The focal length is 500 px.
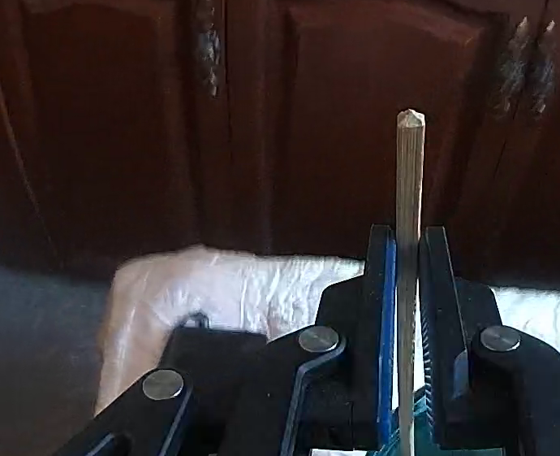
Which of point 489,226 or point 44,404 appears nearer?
point 489,226

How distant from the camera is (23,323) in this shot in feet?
3.298

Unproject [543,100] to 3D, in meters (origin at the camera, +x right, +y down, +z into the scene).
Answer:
(0.356, -0.167, 0.595)

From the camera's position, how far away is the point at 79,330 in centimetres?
100.5

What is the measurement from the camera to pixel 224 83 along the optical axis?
64.8cm

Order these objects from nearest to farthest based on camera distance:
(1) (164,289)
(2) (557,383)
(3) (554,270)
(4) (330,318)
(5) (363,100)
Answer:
(2) (557,383) → (4) (330,318) → (1) (164,289) → (5) (363,100) → (3) (554,270)

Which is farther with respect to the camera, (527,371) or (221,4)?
(221,4)

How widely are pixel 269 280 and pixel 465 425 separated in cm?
32.7

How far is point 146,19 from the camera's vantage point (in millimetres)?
595

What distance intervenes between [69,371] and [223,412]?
1.002 meters

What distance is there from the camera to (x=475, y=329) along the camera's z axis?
0.084 meters

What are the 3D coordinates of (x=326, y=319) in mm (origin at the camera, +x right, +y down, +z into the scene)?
(9, 18, 97)

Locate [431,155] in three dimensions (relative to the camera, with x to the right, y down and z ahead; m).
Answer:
(0.218, -0.103, 0.695)

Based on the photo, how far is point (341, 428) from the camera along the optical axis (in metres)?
0.075

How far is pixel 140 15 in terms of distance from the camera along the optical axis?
592mm

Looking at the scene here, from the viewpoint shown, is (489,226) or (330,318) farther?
(489,226)

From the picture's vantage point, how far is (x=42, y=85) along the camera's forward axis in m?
0.693

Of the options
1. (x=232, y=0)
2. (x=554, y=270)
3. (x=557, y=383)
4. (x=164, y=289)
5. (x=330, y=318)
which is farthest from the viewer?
(x=554, y=270)

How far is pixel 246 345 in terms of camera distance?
37.3 centimetres

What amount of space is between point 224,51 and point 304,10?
0.392 feet

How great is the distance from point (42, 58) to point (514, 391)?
75.8 centimetres

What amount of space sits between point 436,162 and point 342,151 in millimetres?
139

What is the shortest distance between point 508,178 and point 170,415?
0.729m
